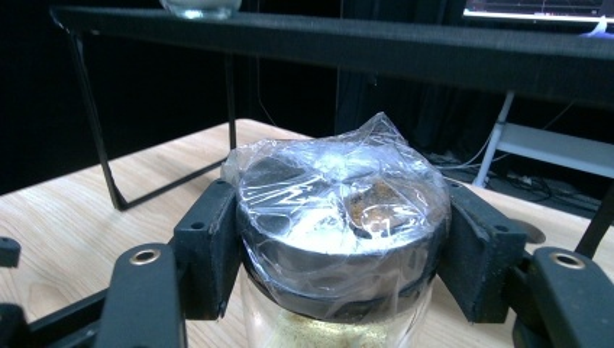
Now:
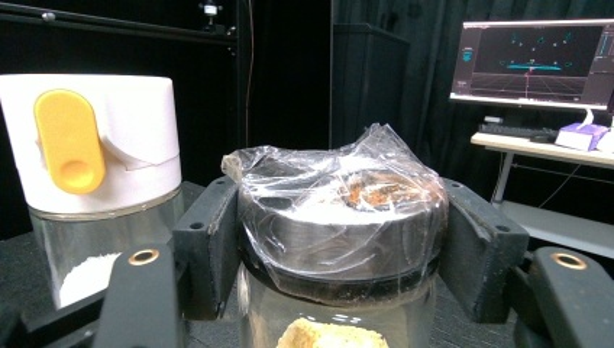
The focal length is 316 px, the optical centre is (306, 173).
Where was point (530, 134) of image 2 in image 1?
hidden
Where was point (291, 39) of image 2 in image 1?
out of view
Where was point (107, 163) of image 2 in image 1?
out of view
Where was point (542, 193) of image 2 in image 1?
[547, 115]
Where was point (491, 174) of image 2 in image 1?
[498, 99]
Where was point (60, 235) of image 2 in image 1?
out of view
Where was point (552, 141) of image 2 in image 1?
hidden
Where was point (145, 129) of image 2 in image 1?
out of view
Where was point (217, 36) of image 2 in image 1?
out of view
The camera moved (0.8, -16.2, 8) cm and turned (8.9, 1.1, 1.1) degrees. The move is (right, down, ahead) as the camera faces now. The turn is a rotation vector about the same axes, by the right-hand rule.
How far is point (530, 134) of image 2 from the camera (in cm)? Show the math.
In image 1: hidden, so can't triangulate
Depth by eye: about 126.8 cm
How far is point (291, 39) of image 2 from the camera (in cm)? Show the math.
In image 1: out of view, so can't triangulate
Depth by eye: about 130.5 cm
